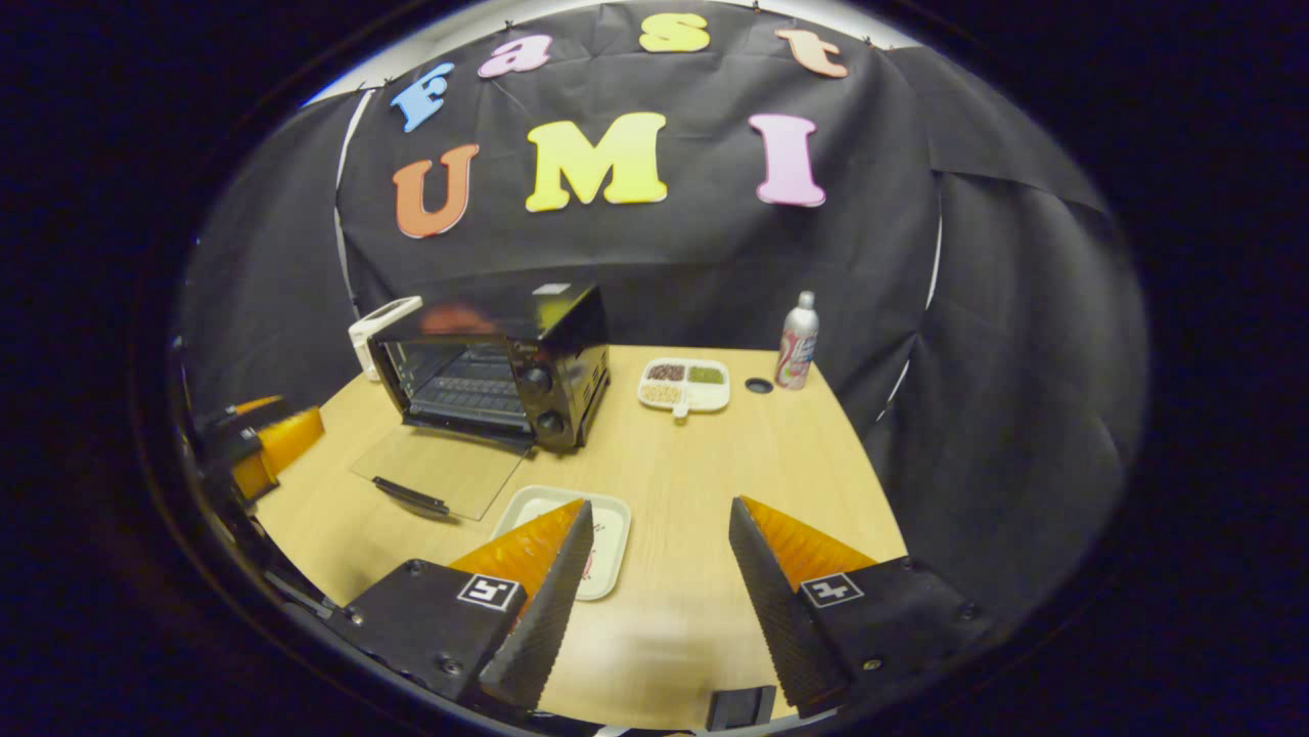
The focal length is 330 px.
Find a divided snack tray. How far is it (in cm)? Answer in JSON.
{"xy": [683, 385], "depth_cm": 57.2}
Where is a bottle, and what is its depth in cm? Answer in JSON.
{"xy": [802, 320], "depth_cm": 50.0}
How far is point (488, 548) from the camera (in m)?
0.093
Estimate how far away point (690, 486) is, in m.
0.381
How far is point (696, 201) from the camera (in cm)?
62.3
